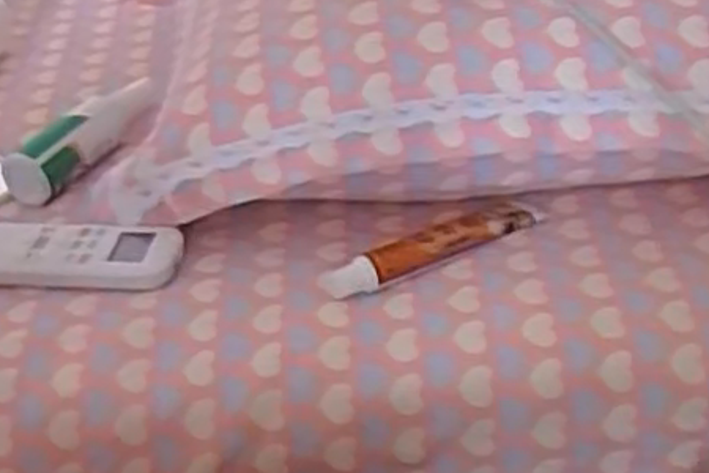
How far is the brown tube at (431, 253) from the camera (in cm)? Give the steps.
Endpoints: (325, 291), (524, 206)
Physical span ≈ 10.8 cm
Span in the image = √((524 - 325)² + (291 - 206)²) = 216 px
Focal length ≈ 1050 px
Depth = focal length · physical span / span in the image = 1050 · 10.8 / 216 = 52.5 cm
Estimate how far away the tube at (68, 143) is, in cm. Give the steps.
Endpoints: (9, 195), (149, 80)
Physical span ≈ 11.0 cm
Span in the image = √((149 - 9)² + (195 - 80)²) = 181 px
Depth = focal length · physical span / span in the image = 1050 · 11.0 / 181 = 63.8 cm
